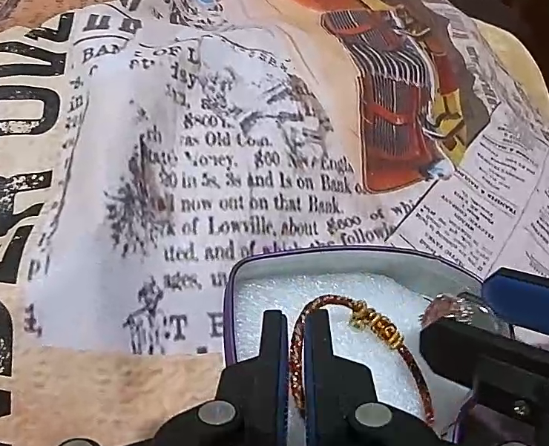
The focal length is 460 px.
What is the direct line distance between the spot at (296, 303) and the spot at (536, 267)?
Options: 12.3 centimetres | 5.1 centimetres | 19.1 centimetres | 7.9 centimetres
12.3 centimetres
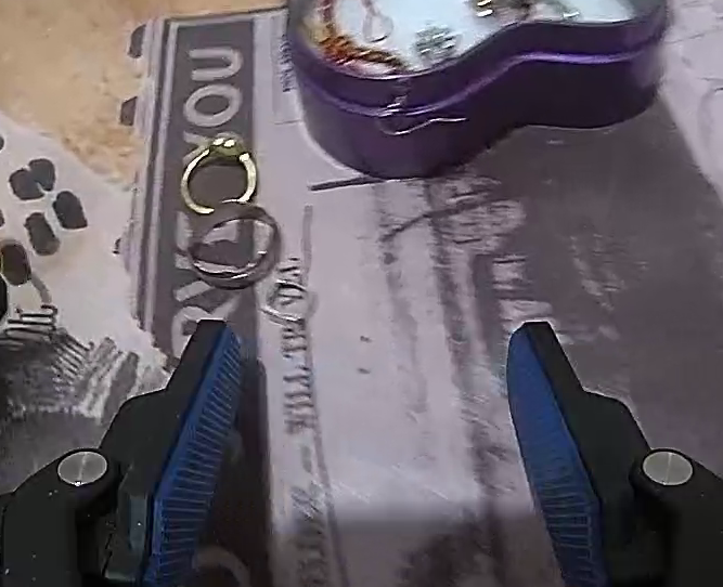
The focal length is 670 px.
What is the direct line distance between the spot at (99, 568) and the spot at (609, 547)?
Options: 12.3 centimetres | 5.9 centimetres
5.9 centimetres
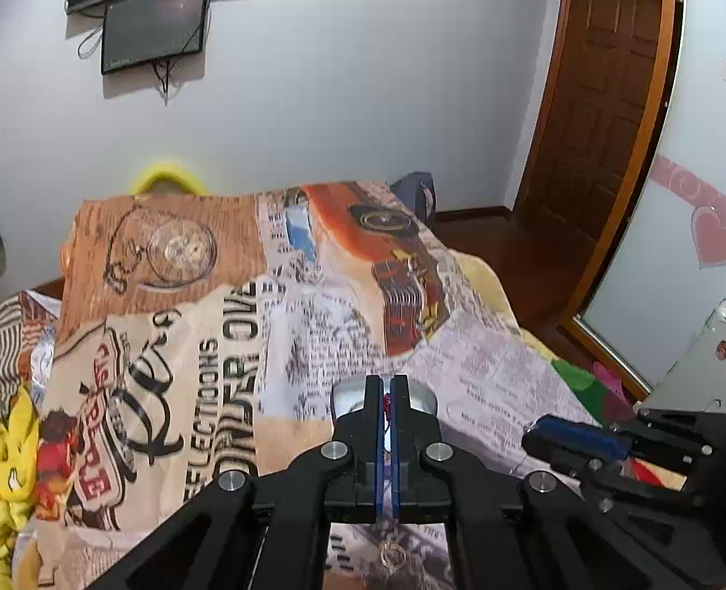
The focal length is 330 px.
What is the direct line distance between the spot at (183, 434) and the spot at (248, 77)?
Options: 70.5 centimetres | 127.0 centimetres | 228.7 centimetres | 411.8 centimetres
127.0 centimetres
